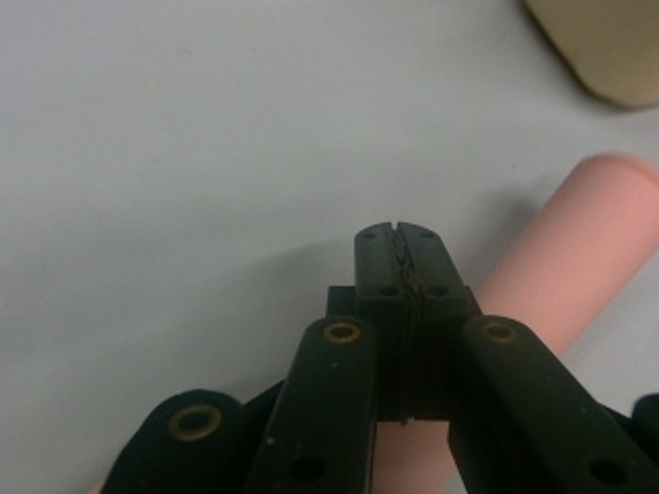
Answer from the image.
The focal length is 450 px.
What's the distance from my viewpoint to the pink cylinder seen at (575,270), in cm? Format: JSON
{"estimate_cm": 10}

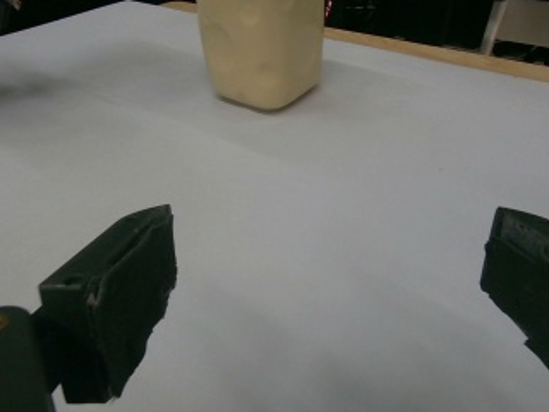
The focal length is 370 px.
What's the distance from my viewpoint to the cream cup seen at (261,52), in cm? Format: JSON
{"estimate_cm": 28}

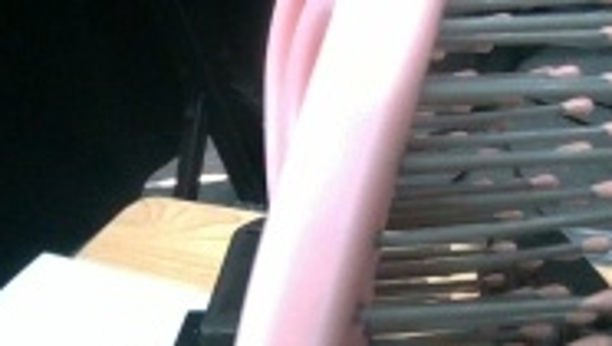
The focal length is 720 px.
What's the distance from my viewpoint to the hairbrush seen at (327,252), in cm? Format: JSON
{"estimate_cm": 6}

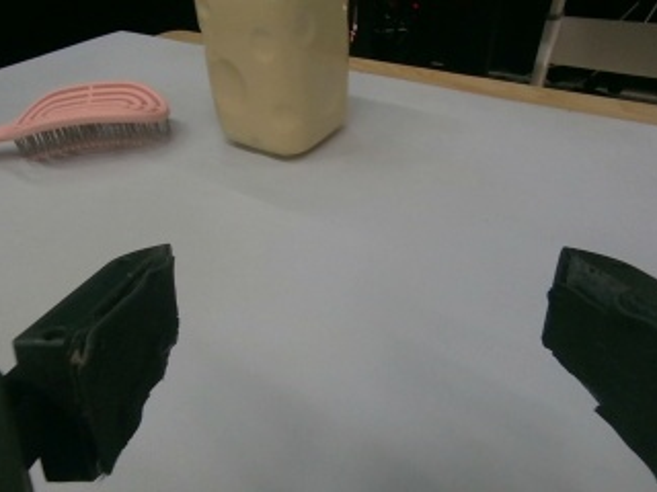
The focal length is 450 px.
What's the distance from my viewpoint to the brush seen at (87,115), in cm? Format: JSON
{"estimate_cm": 33}

